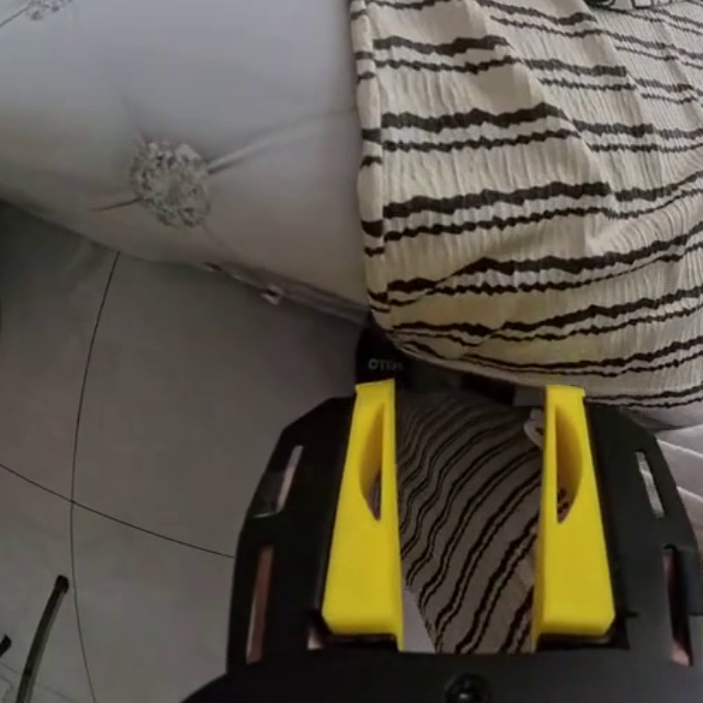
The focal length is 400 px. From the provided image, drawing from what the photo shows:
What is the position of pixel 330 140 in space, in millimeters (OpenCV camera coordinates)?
(-10, -66, 118)

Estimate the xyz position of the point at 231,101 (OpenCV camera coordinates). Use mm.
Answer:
(-43, -78, 115)

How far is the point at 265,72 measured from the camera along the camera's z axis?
113 mm

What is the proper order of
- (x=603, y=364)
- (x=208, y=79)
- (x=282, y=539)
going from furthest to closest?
(x=603, y=364) > (x=208, y=79) > (x=282, y=539)

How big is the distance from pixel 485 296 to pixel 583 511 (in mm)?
88

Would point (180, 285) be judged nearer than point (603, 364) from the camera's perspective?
No

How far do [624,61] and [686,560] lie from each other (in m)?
0.195

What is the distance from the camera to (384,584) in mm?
64

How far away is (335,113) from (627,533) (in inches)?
5.44

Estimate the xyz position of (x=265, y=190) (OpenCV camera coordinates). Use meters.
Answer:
(-0.030, -0.051, 0.126)

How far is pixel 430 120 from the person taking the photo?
117 mm

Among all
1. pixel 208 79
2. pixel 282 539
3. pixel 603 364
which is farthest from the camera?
pixel 603 364

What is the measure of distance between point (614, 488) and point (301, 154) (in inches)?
5.02

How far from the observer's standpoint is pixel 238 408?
0.882 m

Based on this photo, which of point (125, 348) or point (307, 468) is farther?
point (125, 348)

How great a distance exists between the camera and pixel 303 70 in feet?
0.371

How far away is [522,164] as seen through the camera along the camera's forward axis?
0.118m

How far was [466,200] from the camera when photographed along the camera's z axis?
121mm

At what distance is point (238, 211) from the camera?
0.131 metres

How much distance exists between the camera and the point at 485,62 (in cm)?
11.2

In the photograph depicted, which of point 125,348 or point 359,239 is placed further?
point 125,348

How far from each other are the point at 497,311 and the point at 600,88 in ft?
0.342
